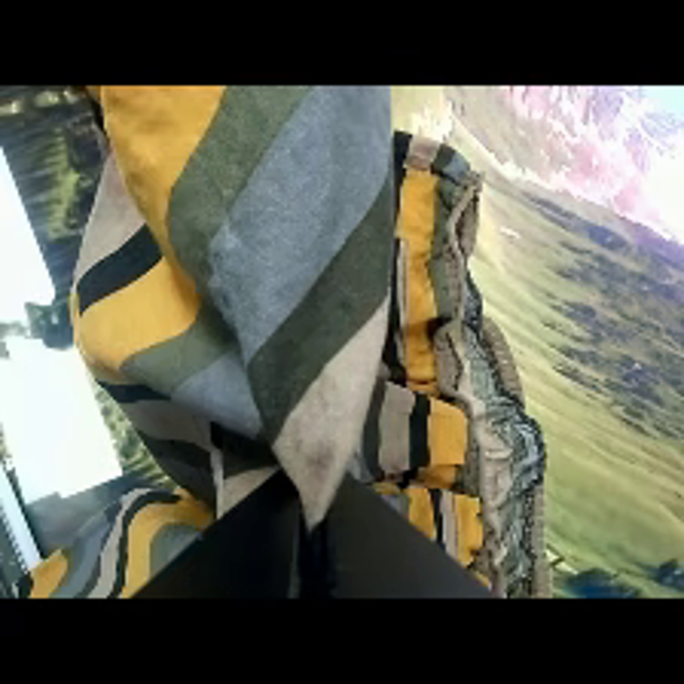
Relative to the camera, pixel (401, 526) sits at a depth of 12.1 cm.
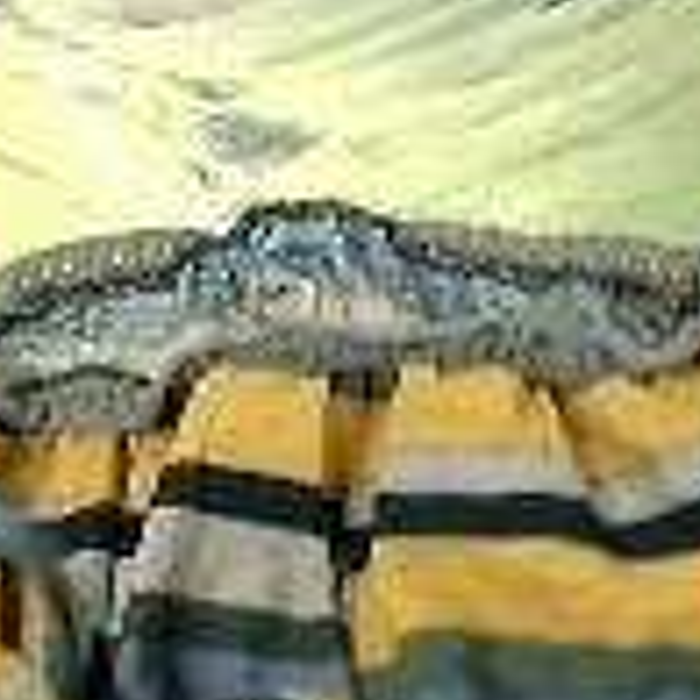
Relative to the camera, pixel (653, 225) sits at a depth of 51.6 cm.
